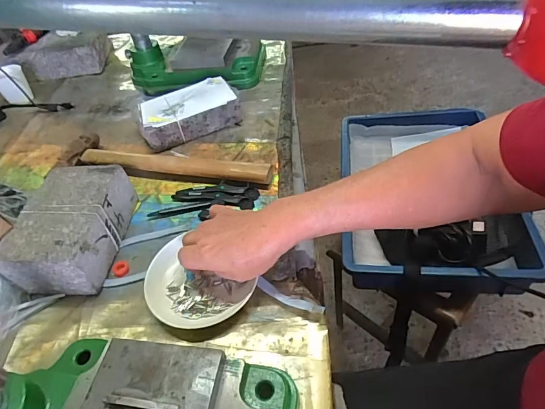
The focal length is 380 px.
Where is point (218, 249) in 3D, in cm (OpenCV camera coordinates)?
(-5.1, 4.2, 36.2)

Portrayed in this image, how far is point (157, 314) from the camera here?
1.232 feet

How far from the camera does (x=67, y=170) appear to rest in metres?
0.48

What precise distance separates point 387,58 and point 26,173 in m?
1.55

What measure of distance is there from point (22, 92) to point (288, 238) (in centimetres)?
64.2

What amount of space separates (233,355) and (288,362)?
0.172 feet

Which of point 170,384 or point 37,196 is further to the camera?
point 37,196

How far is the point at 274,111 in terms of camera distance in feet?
2.02

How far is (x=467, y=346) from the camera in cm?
84.2

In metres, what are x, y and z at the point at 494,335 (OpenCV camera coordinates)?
(0.485, 0.286, 0.850)

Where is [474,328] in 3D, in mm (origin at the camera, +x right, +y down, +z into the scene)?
(449, 276, 864)

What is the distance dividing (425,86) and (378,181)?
133.5 cm

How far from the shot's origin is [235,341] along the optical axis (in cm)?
36.3

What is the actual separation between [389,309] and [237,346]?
666 millimetres

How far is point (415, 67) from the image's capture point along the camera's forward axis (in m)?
1.59

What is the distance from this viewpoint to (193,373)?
0.29 metres

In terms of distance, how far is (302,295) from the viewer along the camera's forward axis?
0.37m

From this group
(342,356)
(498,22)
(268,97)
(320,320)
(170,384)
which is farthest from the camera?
(342,356)

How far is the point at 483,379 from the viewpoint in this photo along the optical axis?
377 mm

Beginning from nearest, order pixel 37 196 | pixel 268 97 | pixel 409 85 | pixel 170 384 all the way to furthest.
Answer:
1. pixel 170 384
2. pixel 37 196
3. pixel 268 97
4. pixel 409 85

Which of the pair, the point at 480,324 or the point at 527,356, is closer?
the point at 527,356

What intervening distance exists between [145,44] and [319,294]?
22.17 inches

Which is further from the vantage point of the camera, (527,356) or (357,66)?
(357,66)
